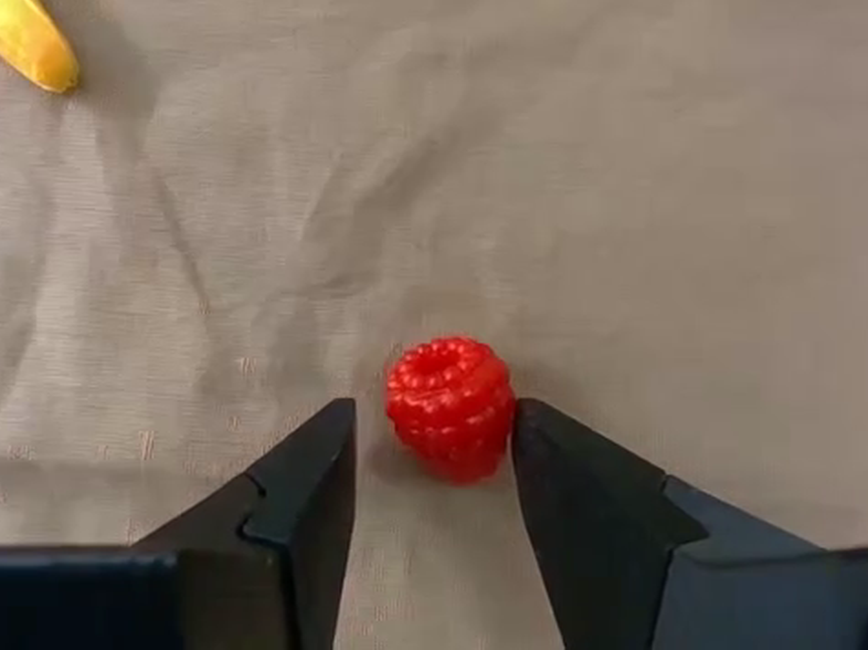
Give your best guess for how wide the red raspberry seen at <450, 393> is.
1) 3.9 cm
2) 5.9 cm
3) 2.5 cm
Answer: 3
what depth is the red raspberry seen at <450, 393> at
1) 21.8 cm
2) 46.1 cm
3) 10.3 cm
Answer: 3
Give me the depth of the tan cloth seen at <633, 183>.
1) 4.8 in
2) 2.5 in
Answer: 1
